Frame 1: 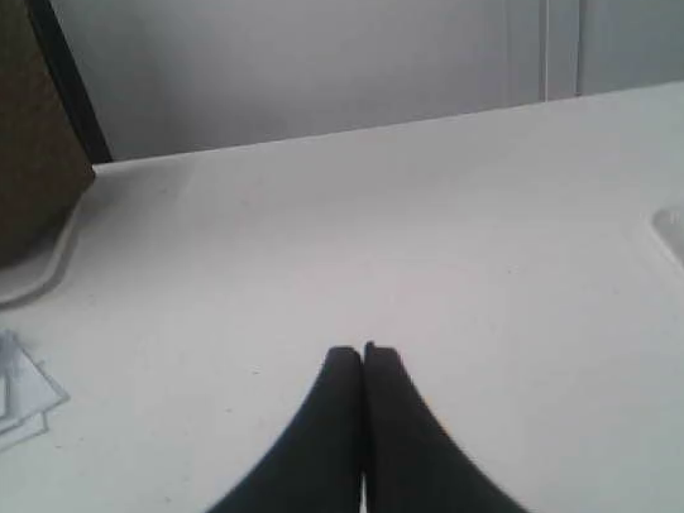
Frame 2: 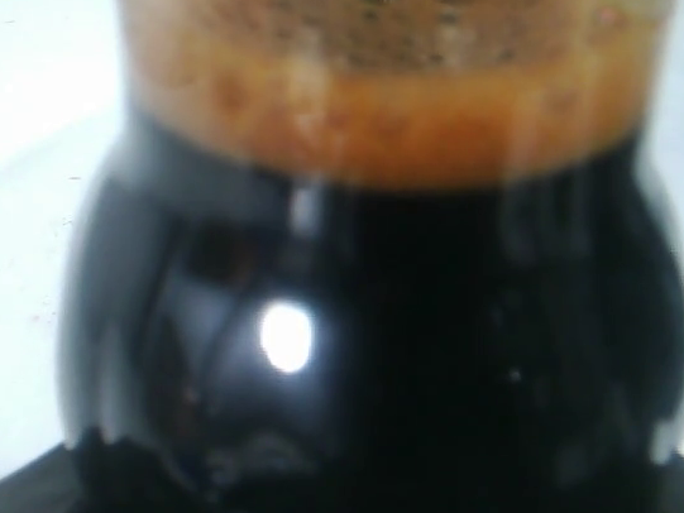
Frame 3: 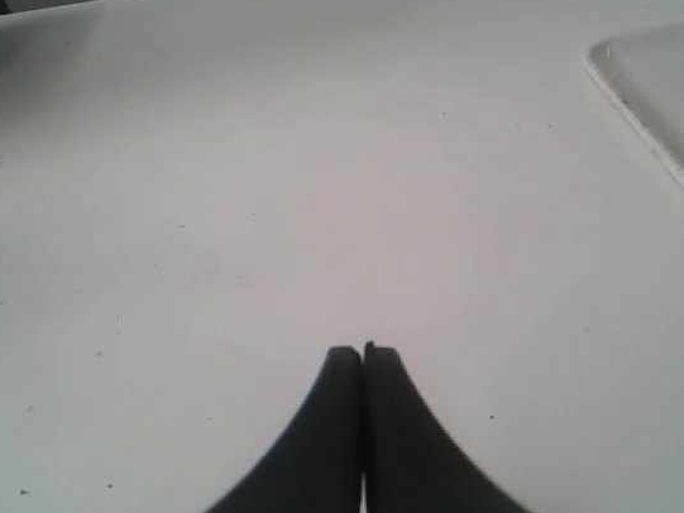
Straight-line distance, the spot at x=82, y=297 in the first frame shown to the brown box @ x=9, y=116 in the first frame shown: 171 mm.
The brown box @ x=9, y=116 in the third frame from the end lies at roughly 528 mm from the camera.
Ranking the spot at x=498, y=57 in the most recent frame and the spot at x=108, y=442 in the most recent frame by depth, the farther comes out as the spot at x=498, y=57 in the most recent frame.
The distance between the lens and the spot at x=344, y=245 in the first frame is 505 mm.
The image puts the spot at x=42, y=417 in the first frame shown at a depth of 382 mm.
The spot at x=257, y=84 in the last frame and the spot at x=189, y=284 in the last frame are 213 mm apart.
